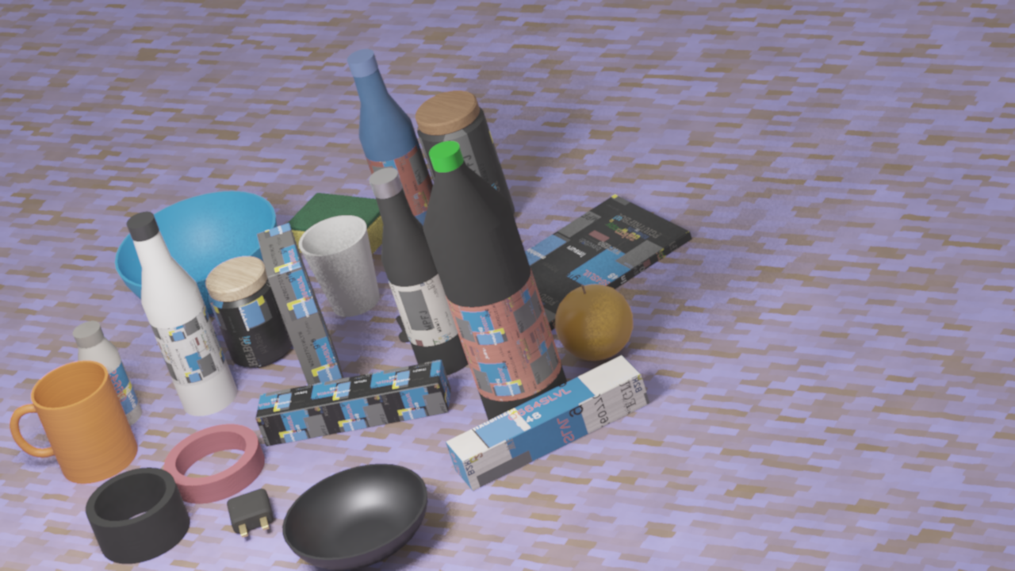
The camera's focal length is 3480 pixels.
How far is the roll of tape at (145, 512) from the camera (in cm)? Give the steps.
Real size ≈ 9.2 cm
Endpoints: (94, 533), (181, 498)
Size in pixels = √((181 − 94)² + (533 − 498)²) = 94 px
Distance from the camera = focal length × real size / size in pixels = 3480 × 9.2 / 94 = 340.6 cm
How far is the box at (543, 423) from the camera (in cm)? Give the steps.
Real size ≈ 20.5 cm
Endpoints: (455, 468), (640, 376)
Size in pixels = √((640 − 455)² + (468 − 376)²) = 207 px
Distance from the camera = focal length × real size / size in pixels = 3480 × 20.5 / 207 = 344.6 cm
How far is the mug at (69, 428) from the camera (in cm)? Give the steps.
Real size ≈ 12.3 cm
Endpoints: (47, 374), (92, 482)
Size in pixels = √((92 − 47)² + (482 − 374)²) = 117 px
Distance from the camera = focal length × real size / size in pixels = 3480 × 12.3 / 117 = 365.8 cm
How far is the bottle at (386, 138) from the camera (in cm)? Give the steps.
Real size ≈ 5.8 cm
Endpoints: (363, 146), (414, 129)
Size in pixels = √((414 − 363)² + (146 − 129)²) = 54 px
Distance from the camera = focal length × real size / size in pixels = 3480 × 5.8 / 54 = 373.8 cm
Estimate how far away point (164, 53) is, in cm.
436.8
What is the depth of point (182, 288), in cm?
358.3
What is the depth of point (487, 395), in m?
3.46
